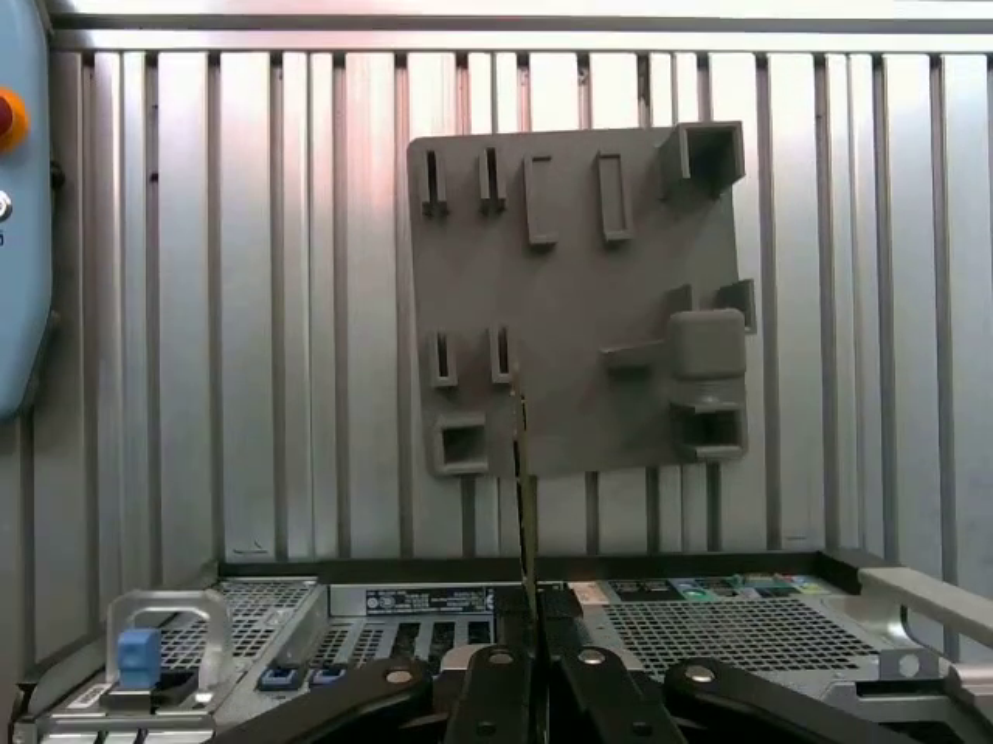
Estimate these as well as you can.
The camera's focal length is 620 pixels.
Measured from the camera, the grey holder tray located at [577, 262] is 15.3 inches away.
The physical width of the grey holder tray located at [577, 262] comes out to 7.9 inches.
